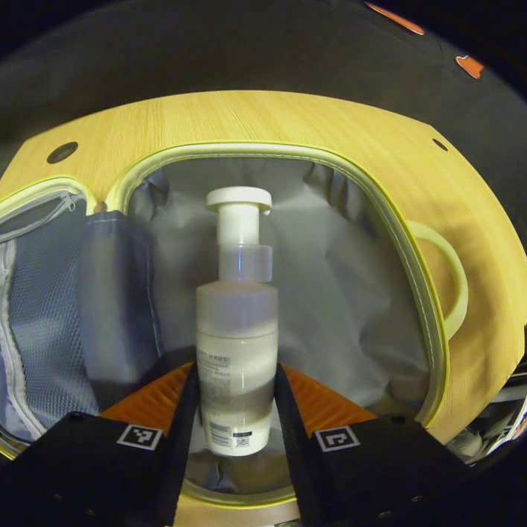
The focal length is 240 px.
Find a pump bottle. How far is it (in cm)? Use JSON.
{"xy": [237, 351], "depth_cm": 11.3}
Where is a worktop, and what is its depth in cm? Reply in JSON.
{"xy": [239, 119], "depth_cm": 30.0}
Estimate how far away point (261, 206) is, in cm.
12.3
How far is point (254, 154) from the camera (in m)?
0.197
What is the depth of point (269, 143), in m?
0.190
